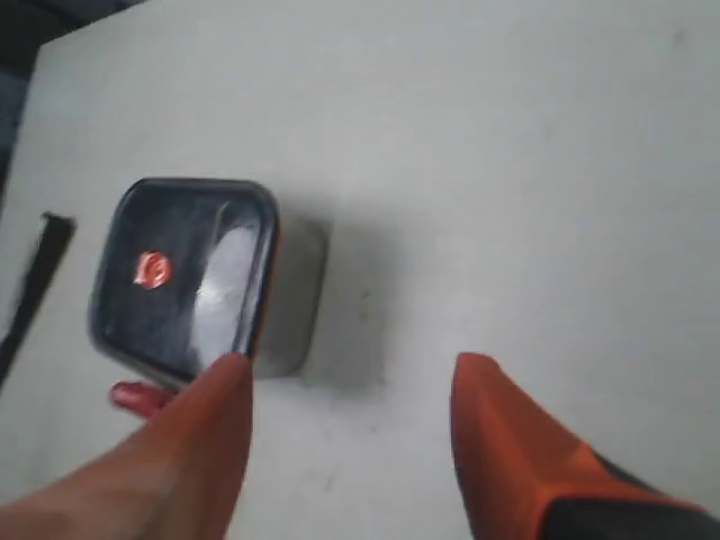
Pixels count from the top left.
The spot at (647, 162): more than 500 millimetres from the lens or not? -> no
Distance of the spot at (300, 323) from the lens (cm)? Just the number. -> 40.0
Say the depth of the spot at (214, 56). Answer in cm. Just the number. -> 60.5
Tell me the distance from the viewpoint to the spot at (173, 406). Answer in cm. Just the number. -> 9.0
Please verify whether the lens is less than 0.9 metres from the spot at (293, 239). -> yes
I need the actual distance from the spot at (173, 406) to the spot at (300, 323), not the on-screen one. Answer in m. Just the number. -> 0.311
